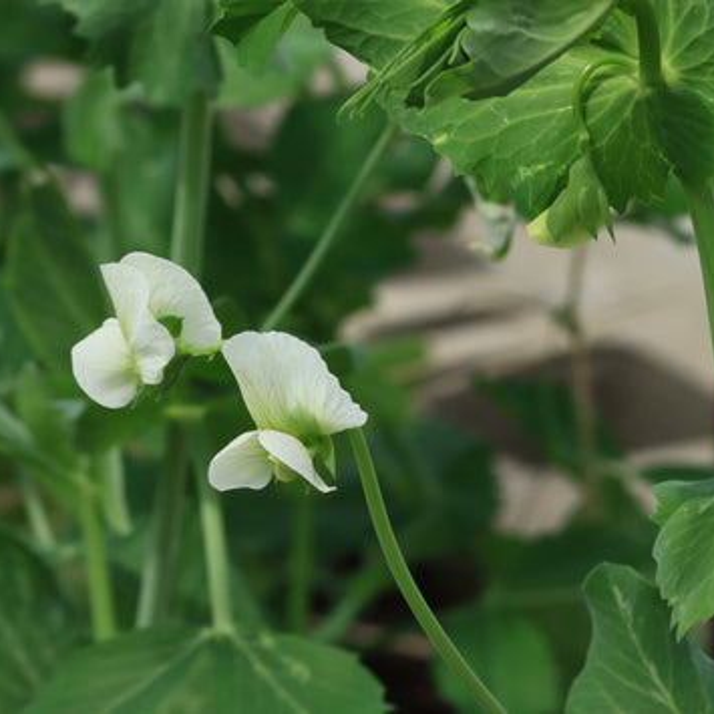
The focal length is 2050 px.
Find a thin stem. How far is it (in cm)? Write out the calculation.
Location: (330, 230)
Endpoints: (270, 328), (393, 123)
Apparent size = √((393 - 270)² + (328 - 123)²) = 239 px
True size ≈ 4.9 cm
Distance from the camera = focal length × true size / apparent size = 2050 × 4.9 / 239 = 42.0 cm
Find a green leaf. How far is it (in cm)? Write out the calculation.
Location: (53, 276)
Endpoints: (41, 184), (63, 363)
Apparent size = √((63 - 41)² + (363 - 184)²) = 180 px
True size ≈ 4.1 cm
Distance from the camera = focal length × true size / apparent size = 2050 × 4.1 / 180 = 46.7 cm
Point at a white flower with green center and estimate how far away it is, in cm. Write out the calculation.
Location: (282, 413)
Endpoints: (266, 485), (292, 336)
Apparent size = √((292 - 266)² + (485 - 336)²) = 151 px
True size ≈ 2.2 cm
Distance from the camera = focal length × true size / apparent size = 2050 × 2.2 / 151 = 29.9 cm
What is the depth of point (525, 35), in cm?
27.1
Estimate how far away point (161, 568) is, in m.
0.458
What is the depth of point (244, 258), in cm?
62.2
